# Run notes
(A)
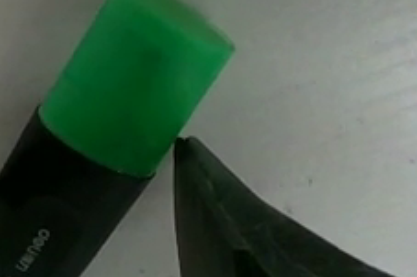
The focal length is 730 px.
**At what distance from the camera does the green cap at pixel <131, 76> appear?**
0.130 m

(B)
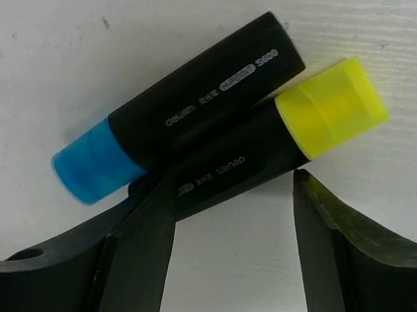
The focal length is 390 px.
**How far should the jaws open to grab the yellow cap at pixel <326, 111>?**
0.033 m

